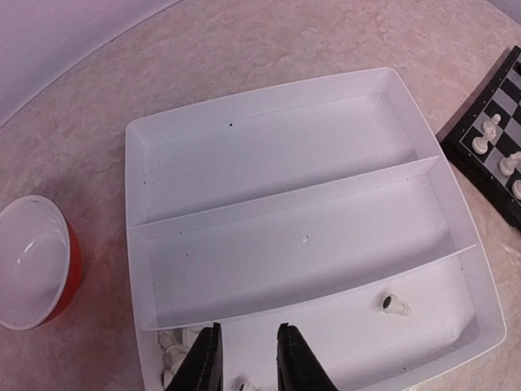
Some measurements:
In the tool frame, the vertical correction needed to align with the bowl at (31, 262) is 8.3 cm down.
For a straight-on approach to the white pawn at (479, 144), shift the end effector 22.2 cm to the right and 2.3 cm up.
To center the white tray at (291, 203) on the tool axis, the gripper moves 3.7 cm to the right and 3.3 cm down.
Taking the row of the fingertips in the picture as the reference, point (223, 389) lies below it.
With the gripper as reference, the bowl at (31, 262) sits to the left.
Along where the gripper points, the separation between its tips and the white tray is 15.2 cm.
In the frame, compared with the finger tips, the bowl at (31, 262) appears higher.
